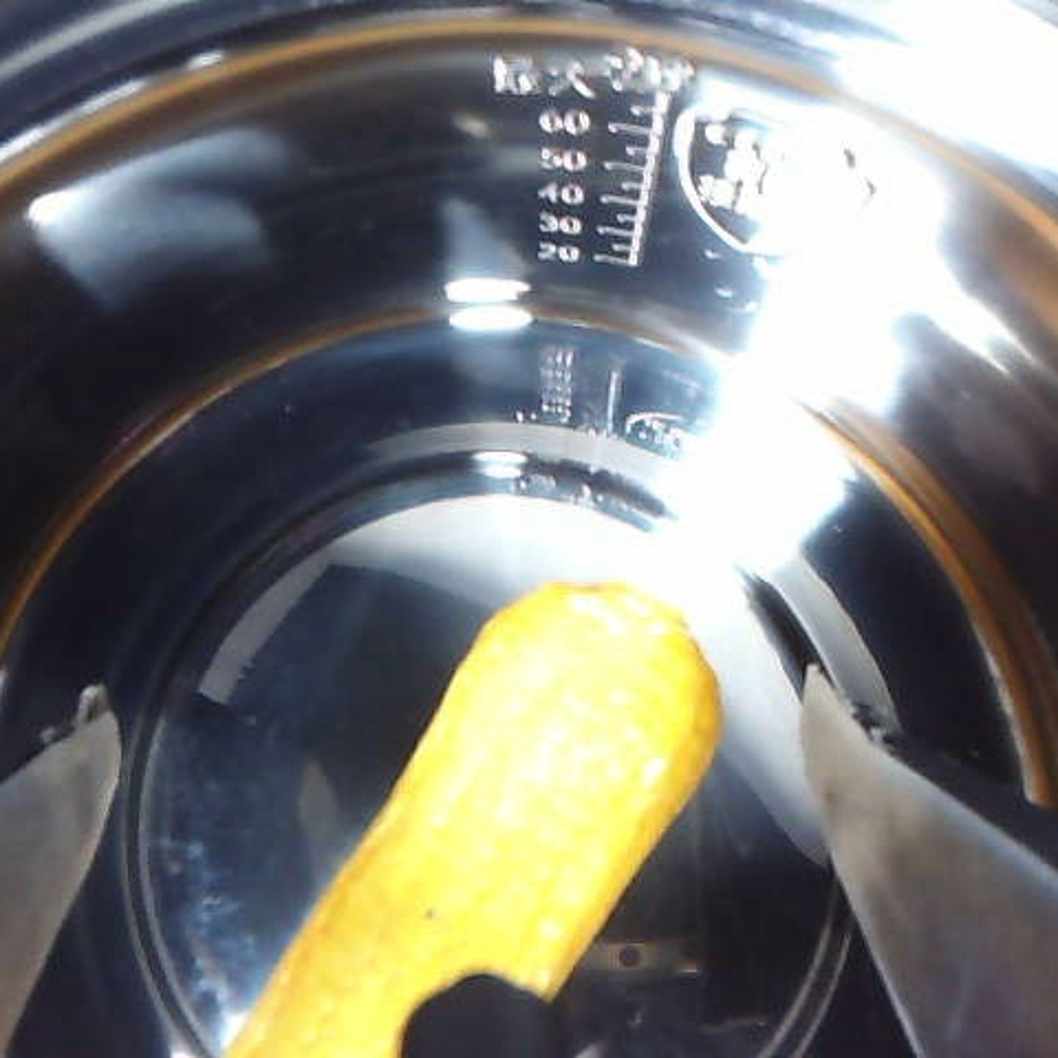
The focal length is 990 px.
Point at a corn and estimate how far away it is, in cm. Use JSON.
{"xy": [516, 814], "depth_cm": 14.3}
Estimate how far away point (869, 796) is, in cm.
10.7
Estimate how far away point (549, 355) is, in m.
0.188
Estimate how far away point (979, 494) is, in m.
0.149
